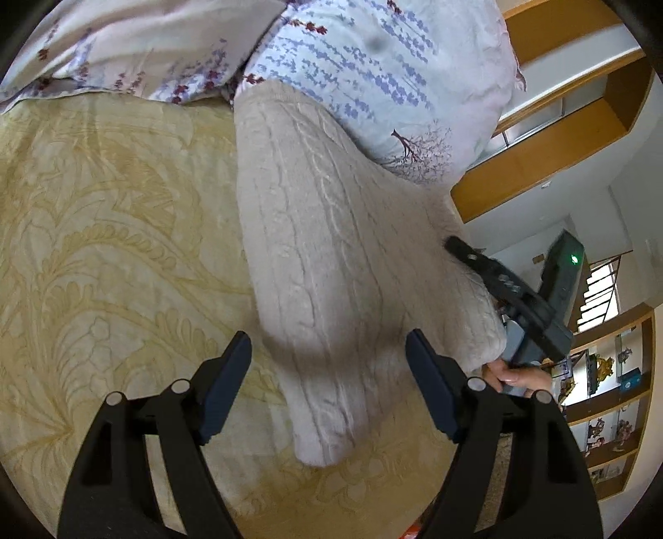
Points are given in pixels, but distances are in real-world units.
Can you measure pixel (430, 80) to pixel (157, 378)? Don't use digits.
Thirteen inches.
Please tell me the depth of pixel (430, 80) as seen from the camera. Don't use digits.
Eight inches.
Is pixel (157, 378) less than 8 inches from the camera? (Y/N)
Y.
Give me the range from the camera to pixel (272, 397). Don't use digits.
Five inches.
